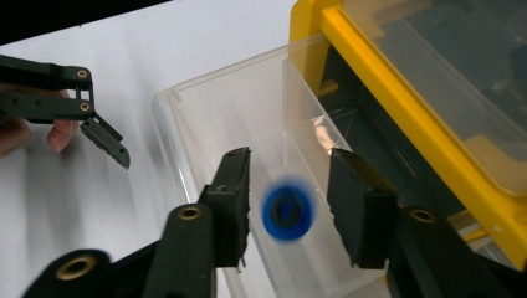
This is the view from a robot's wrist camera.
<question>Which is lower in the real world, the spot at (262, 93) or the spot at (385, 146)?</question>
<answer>spot at (385, 146)</answer>
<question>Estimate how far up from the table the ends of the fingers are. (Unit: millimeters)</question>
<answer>107</answer>
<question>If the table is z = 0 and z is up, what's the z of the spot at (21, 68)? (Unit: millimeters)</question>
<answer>97</answer>
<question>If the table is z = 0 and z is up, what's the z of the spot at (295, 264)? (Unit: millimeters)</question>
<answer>0</answer>
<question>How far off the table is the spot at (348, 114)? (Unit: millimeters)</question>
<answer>19</answer>
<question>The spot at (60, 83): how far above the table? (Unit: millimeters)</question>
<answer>80</answer>
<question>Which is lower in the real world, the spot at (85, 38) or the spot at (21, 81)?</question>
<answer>spot at (85, 38)</answer>
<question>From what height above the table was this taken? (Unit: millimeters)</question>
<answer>209</answer>
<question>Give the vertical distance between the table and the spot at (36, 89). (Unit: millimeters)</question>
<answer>76</answer>
